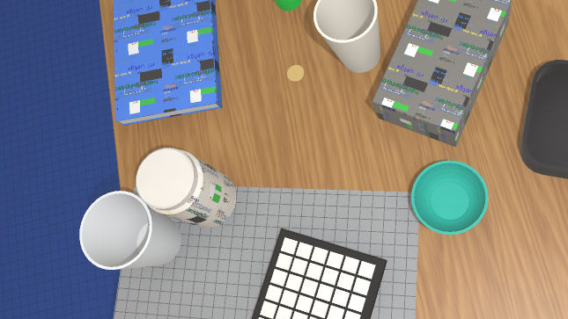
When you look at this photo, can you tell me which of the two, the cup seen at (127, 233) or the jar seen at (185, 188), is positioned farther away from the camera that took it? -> the cup
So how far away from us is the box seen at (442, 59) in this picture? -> around 693mm
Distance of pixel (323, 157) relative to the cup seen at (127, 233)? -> around 257mm
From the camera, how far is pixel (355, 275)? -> around 709mm
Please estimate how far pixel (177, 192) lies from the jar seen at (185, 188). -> around 9mm
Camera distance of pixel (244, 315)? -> around 747mm
